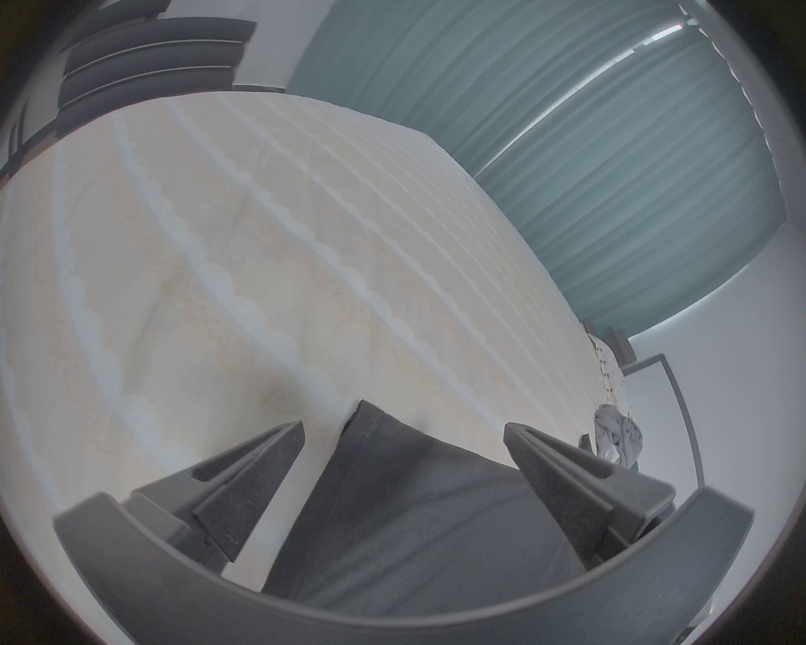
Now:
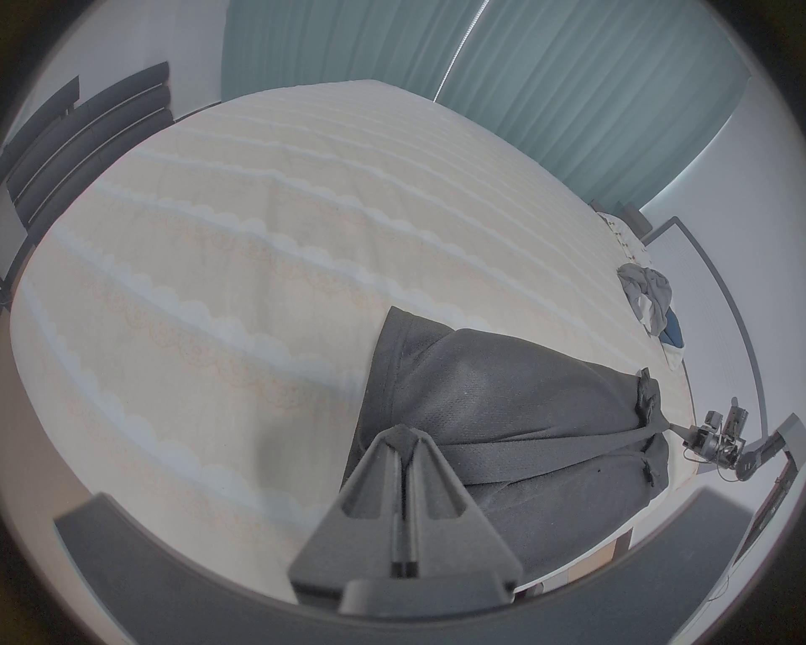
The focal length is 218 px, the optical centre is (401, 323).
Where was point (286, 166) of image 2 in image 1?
[225, 232]
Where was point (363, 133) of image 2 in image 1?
[375, 199]
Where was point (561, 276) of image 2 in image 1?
hidden
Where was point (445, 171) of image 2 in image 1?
[456, 291]
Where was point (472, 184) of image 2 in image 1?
[483, 316]
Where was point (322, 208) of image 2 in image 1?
[229, 353]
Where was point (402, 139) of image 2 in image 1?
[422, 223]
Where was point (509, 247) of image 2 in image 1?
[496, 432]
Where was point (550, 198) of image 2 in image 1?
[555, 326]
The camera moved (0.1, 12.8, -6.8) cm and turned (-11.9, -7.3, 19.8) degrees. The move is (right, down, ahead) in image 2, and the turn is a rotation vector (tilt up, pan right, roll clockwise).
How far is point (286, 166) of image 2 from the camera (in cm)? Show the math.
Same point in image 1: (225, 232)
Lens distortion: too large to triangulate
Depth ≈ 19.1 cm
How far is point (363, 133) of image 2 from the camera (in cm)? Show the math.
Same point in image 1: (375, 199)
Lens distortion: too large to triangulate
Depth ≈ 28.8 cm
